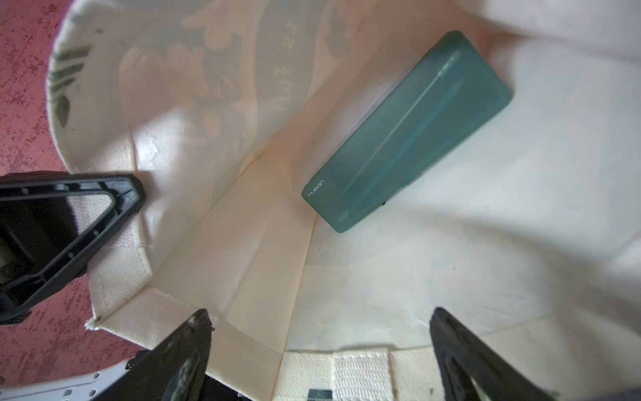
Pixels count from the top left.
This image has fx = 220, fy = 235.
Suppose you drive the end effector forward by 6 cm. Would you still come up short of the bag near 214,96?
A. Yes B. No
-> A. Yes
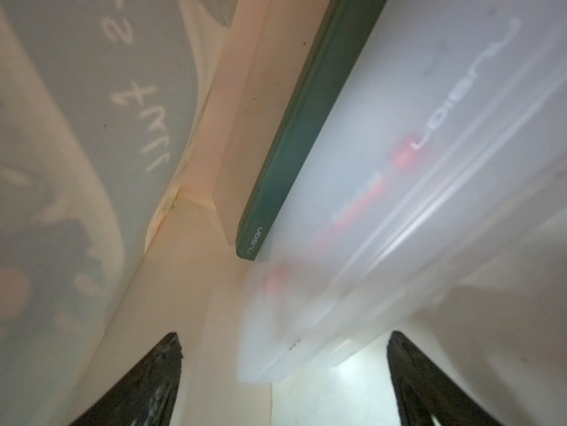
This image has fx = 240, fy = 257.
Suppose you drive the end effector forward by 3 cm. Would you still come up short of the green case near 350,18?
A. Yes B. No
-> A. Yes
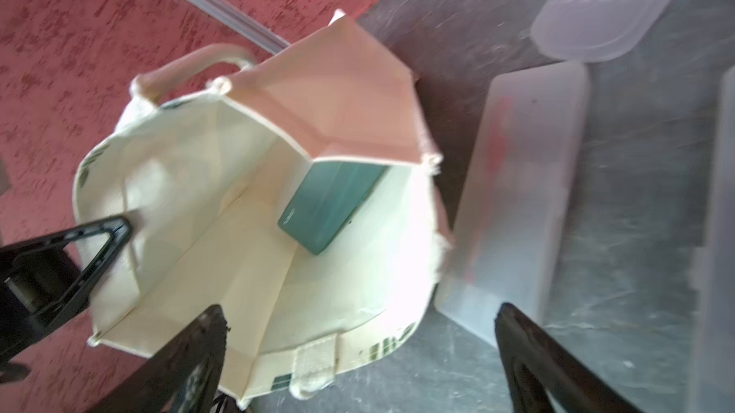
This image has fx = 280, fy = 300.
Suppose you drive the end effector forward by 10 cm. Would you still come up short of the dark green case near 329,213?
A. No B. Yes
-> B. Yes
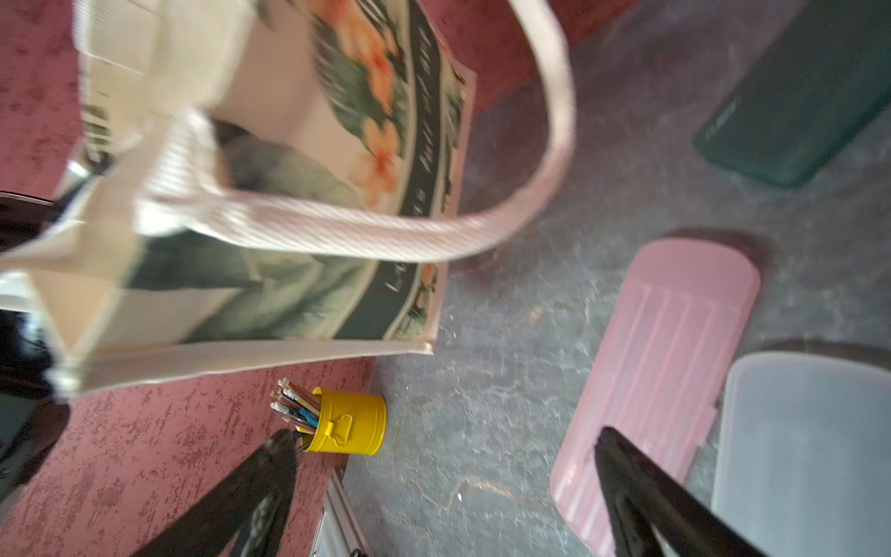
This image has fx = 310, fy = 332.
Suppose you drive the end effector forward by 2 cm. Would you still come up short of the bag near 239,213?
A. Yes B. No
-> A. Yes
